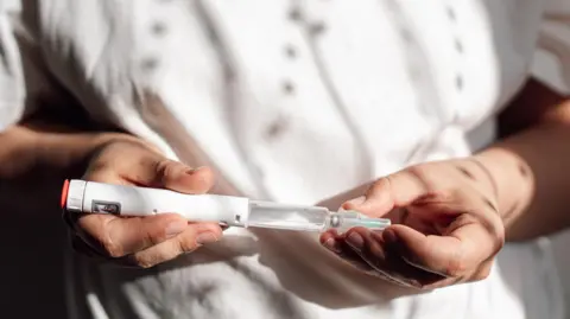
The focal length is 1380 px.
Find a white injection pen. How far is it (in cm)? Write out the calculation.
Location: (207, 208)
Edge pixels: (62, 193), (387, 224)
Span in pixels = √((387 − 62)² + (224 − 193)²) = 326 px
Actual span ≈ 17.3 cm
Distance = focal length × actual span ÷ span in pixels = 1380 × 17.3 ÷ 326 = 73.2 cm
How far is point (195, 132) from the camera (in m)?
0.776
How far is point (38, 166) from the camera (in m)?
0.842
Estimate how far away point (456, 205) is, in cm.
79.0
